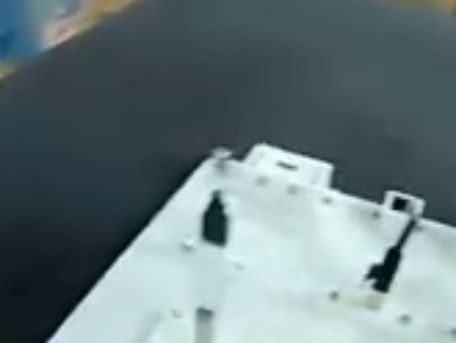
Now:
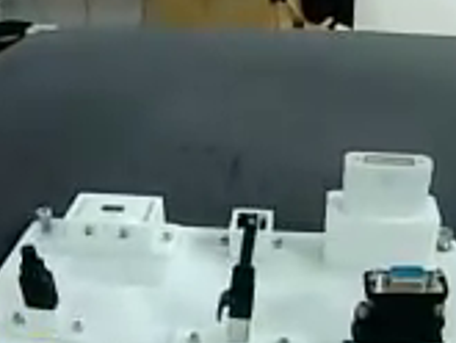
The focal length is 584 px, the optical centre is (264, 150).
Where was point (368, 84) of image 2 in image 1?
out of view
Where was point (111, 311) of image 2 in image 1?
[270, 257]
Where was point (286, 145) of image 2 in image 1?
[444, 140]
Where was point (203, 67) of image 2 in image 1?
[377, 39]
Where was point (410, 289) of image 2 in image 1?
out of view
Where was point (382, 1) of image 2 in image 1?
out of view
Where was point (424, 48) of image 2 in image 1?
out of view
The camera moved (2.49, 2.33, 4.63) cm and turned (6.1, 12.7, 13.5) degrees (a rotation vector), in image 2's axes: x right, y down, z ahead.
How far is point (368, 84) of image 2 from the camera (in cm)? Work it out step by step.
Same point in image 1: out of view, so can't triangulate
Depth ≈ 59.7 cm
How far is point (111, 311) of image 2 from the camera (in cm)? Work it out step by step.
Same point in image 1: (270, 257)
Lens distortion: too large to triangulate
Depth ≈ 26.9 cm
